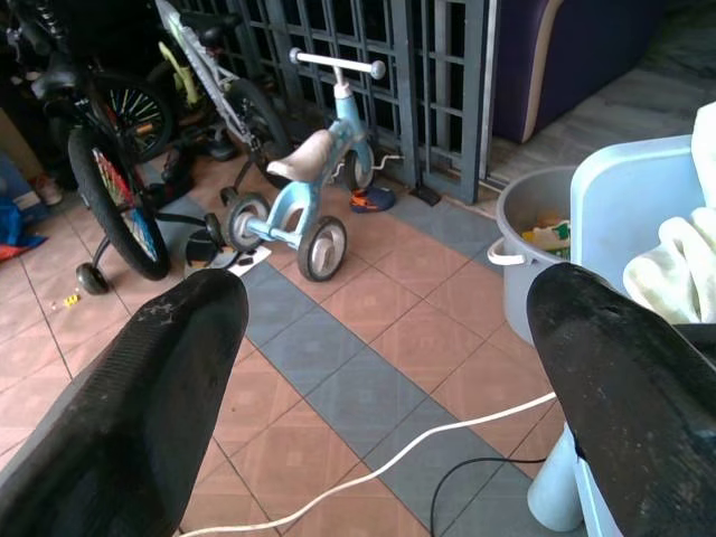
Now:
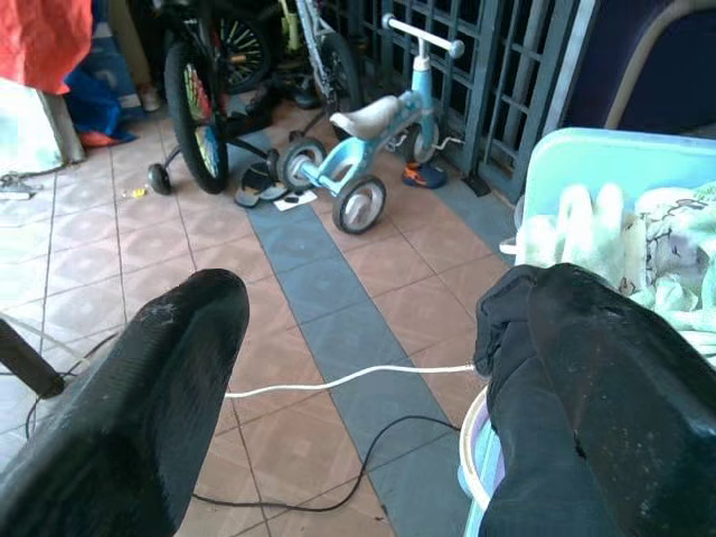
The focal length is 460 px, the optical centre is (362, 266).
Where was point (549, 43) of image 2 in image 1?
[469, 45]
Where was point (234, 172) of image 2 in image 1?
[173, 249]
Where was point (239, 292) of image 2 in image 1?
on the gripper
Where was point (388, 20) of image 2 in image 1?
[296, 55]
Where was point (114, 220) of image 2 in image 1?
[52, 340]
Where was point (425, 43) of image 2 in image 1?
[341, 69]
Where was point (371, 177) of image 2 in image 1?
[328, 218]
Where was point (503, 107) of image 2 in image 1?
[432, 114]
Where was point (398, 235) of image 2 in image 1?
[370, 268]
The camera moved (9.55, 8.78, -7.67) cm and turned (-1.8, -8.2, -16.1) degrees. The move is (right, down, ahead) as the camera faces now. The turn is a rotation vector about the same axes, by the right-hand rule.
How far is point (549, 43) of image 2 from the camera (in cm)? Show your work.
In image 1: (469, 45)
Lens distortion: small
With the camera's turn undone = (469, 45) rotated by (1.8, 8.2, 16.1) degrees = (607, 65)
Disparity in x = 607 − 549 = 58 px
Pixels from centre = 607 − 362 = 245 px
Depth = (focal length × move right − pixels from centre × move ahead) / disparity = (460 × 9.55 − 245 × (-7.67)) / 58 = (4393 − (-1879.15)) / 58 = 6272.15 / 58 = 108.1 cm
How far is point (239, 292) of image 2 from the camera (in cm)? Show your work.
In image 1: it moves with the camera, so can't triangulate
Depth by eye ≈ 9.7 cm
